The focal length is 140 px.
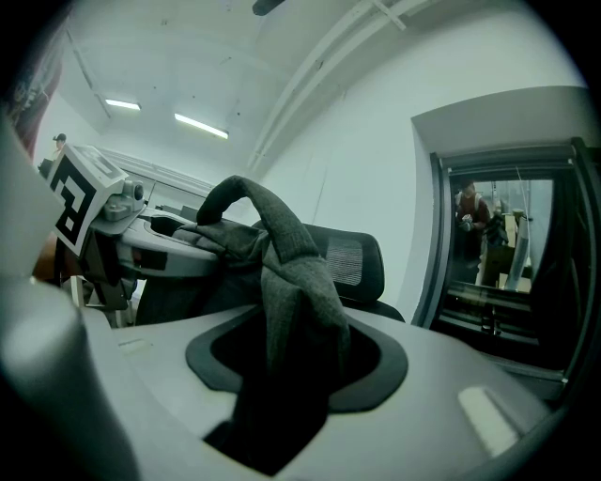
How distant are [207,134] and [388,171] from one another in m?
3.676

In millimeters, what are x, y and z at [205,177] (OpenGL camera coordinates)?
(-2350, 1503, -2993)

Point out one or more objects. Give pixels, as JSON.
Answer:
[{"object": "door", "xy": [466, 211]}]

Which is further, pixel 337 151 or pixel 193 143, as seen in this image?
pixel 193 143

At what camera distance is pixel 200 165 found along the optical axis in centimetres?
280.8

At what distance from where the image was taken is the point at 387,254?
1.287ft

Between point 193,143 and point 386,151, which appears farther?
point 193,143

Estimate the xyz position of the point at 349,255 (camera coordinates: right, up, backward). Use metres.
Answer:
(0.110, -0.039, -0.300)

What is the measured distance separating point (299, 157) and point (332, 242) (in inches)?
56.20

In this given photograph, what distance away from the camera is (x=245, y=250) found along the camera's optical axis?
0.426 feet

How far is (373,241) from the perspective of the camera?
28.1 cm

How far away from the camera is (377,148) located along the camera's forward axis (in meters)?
0.523

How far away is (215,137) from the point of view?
2494mm

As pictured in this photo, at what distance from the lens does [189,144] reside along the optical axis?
2408 mm

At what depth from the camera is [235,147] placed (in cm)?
280.0

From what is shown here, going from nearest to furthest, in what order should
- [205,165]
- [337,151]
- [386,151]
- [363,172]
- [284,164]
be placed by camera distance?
[386,151]
[363,172]
[337,151]
[284,164]
[205,165]

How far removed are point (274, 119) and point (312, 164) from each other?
129.6cm

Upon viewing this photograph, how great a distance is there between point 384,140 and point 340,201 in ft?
1.145
